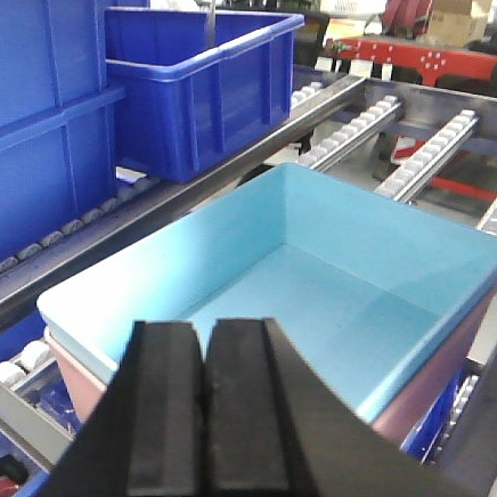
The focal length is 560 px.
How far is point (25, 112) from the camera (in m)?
0.67
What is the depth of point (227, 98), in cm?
85.4
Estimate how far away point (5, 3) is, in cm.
59.4
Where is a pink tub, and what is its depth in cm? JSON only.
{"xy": [79, 373], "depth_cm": 44.8}
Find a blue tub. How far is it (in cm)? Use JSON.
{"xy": [322, 258], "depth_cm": 65.4}
